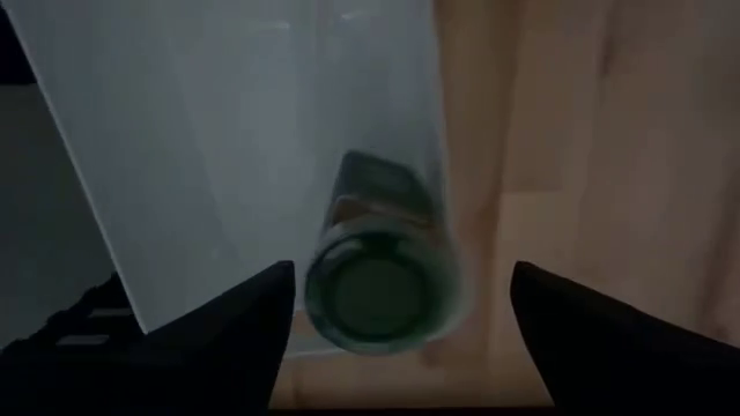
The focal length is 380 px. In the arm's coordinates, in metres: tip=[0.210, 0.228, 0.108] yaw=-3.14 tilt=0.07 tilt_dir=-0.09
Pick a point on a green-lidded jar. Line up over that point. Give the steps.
Green-lidded jar: at (376, 288)
Where the gripper would land: (409, 270)
Error right in the image ≈ -0.010 m
Error up in the image ≈ -0.006 m
Image right, in the arm's axes = (cos(yaw), sin(yaw)) = (cos(-3.14), sin(-3.14)) = (-1.000, -0.002)
Image up, in the arm's axes = (-sin(yaw), cos(yaw)) = (0.002, -1.000)
Move = error right × image right + error up × image up = -0.010 × (-1.000, -0.002) + (-0.006) × (0.002, -1.000) = (0.010, 0.006) m
Goal = tip + move = (0.210, 0.228) + (0.010, 0.006) = (0.220, 0.234) m
Length of the move = √(0.010² + 0.006²) = 0.012 m
Lined up to begin with (within 0.02 m)? 0.012 < 0.02, so yes
